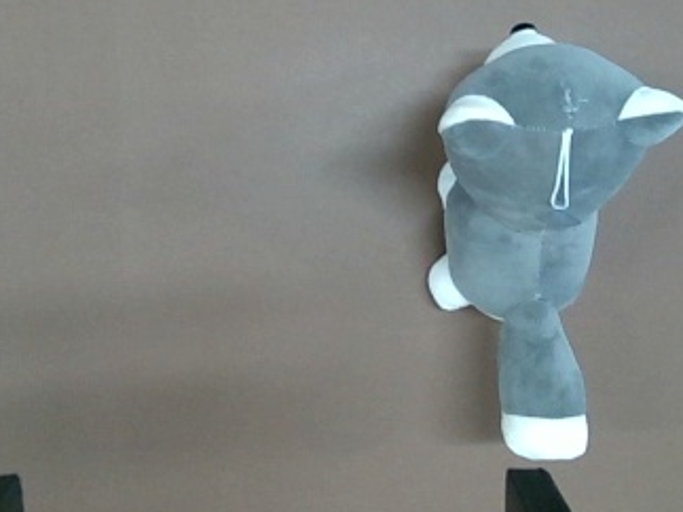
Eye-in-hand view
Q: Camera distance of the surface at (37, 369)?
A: roughly 60.8 centimeters
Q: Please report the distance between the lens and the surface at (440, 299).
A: roughly 60.6 centimeters
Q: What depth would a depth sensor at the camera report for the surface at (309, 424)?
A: roughly 62.3 centimeters
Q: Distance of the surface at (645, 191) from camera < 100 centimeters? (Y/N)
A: Y
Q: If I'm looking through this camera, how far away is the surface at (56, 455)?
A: roughly 61.5 centimeters
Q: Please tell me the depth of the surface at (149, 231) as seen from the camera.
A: roughly 60.3 centimeters
